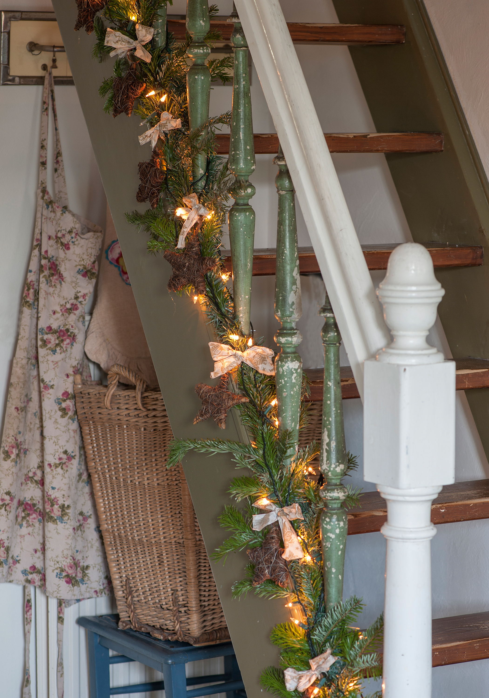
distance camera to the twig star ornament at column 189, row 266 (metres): 1.92
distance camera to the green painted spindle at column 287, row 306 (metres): 1.78
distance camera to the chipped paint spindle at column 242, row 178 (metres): 1.83
